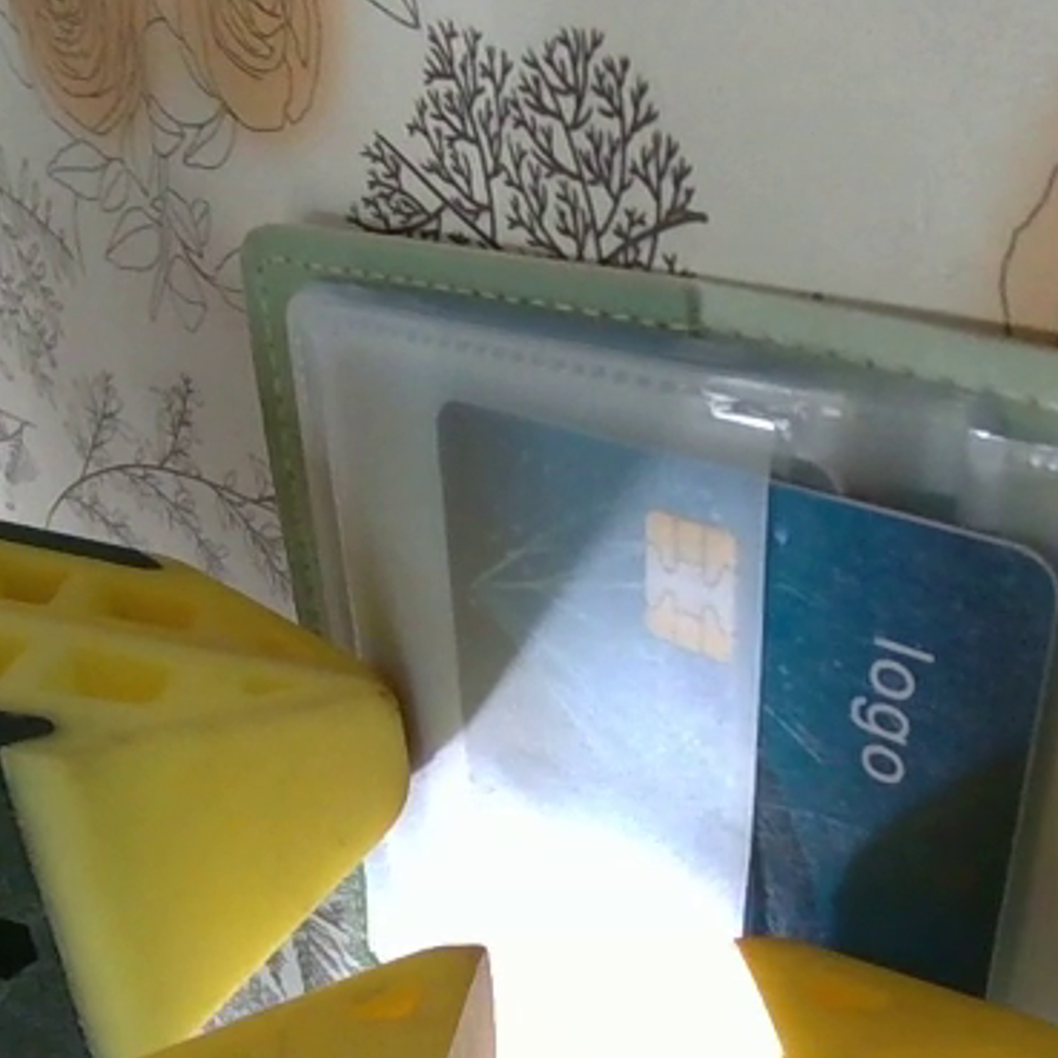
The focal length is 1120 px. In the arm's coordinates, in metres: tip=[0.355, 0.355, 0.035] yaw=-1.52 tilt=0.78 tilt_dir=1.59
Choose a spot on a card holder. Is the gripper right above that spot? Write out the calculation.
Card holder: at (268, 368)
Spot straight below the gripper: (700, 924)
Gap right in the image ≈ -0.068 m
Gap up in the image ≈ 0.040 m
Image right, in the arm's axes = (cos(yaw), sin(yaw)) = (cos(-1.52), sin(-1.52)) = (0.051, -0.999)
Image up, in the arm's axes = (-sin(yaw), cos(yaw)) = (0.999, 0.051)
Move = gap right × image right + gap up × image up = -0.068 × (0.051, -0.999) + 0.040 × (0.999, 0.051) = (0.036, 0.070) m
New position = tip + move = (0.355, 0.355) + (0.036, 0.070) = (0.391, 0.425) m
Distance to move = √(0.036² + 0.070²) = 0.079 m
Lined up (within 0.02 m)? 0.079 ≥ 0.02, so no
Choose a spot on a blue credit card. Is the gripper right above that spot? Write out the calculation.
Blue credit card: at (907, 712)
Spot straight below the gripper: (700, 924)
Gap right in the image ≈ 0.017 m
Gap up in the image ≈ 0.028 m
Image right, in the arm's axes = (cos(yaw), sin(yaw)) = (cos(-1.52), sin(-1.52)) = (0.051, -0.999)
Image up, in the arm's axes = (-sin(yaw), cos(yaw)) = (0.999, 0.051)
Move = gap right × image right + gap up × image up = 0.017 × (0.051, -0.999) + 0.028 × (0.999, 0.051) = (0.029, -0.016) m
New position = tip + move = (0.355, 0.355) + (0.029, -0.016) = (0.384, 0.339) m
Distance to move = √(0.029² + (-0.016)²) = 0.033 m
Lined up (within 0.02 m)? 0.033 ≥ 0.02, so no
